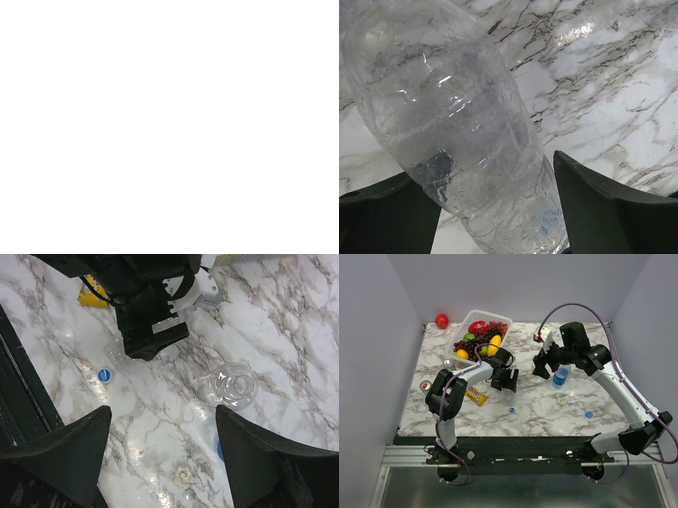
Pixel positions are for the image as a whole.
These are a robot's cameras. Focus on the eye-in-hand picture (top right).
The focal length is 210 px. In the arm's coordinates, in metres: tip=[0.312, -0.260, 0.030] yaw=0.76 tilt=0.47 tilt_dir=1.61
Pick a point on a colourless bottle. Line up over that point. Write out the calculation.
Colourless bottle: pixel (445, 95)
Going straight down, the gripper lands at: (495, 145)
Error right in the image ≈ -0.032 m
Error up in the image ≈ 0.052 m
Image right, in the arm's axes = (cos(yaw), sin(yaw)) = (cos(0.76), sin(0.76)) = (0.725, 0.689)
Image up, in the arm's axes = (-sin(yaw), cos(yaw)) = (-0.689, 0.725)
Move = error right × image right + error up × image up = -0.032 × (0.725, 0.689) + 0.052 × (-0.689, 0.725) = (-0.059, 0.016) m
New position = tip + move = (0.312, -0.260) + (-0.059, 0.016) = (0.253, -0.244) m
Length of the move = √((-0.059)² + 0.016²) = 0.061 m
Lined up to begin with (within 0.02 m)? 0.061 ≥ 0.02, so no
